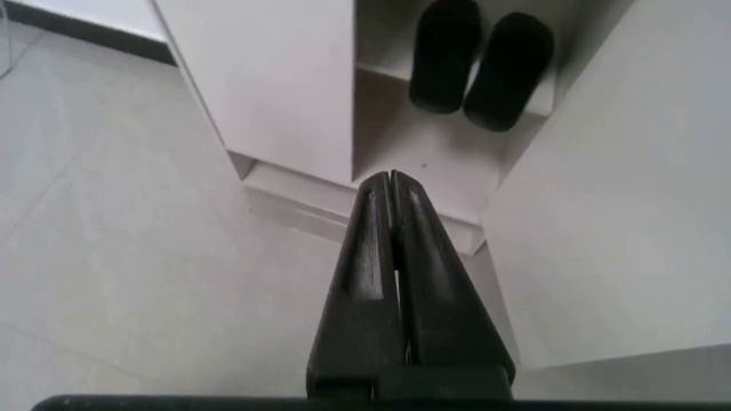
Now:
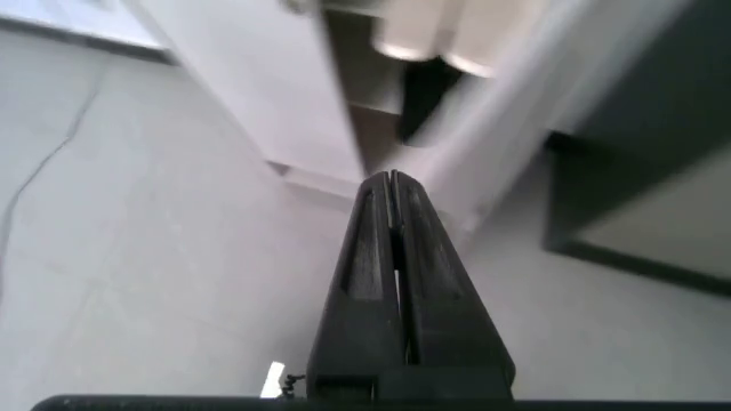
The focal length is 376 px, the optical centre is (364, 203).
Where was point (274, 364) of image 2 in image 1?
out of view
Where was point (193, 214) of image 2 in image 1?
[119, 220]
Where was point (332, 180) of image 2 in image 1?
[309, 186]
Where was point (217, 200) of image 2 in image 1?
[155, 205]
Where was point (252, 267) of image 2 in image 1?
[192, 293]
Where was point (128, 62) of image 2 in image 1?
[65, 42]
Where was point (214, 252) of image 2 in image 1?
[140, 271]
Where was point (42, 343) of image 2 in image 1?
out of view
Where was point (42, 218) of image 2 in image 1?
out of view
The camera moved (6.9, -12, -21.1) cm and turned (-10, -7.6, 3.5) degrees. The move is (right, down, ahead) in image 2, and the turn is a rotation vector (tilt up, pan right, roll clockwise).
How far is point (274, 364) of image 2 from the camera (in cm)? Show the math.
Match in image 1: out of view, so can't triangulate
Depth ≈ 101.3 cm
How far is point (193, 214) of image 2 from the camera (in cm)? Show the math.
Match in image 1: (119, 220)
Lens distortion: small
Corrected for the turn = (119, 220) rotated by (10, 7.6, -3.5) degrees = (183, 168)
Shift in y = 168 − 214 = -46 px
Pixels from centre = 168 − 203 = -35 px
Depth = (focal length × move down − pixels from centre × move ahead) ÷ shift = (376 × (-12) − (-35) × (-21.1)) ÷ (-46) = (-4512 − 738.5) ÷ (-46) = -5250.5 ÷ (-46) = 114.1 cm
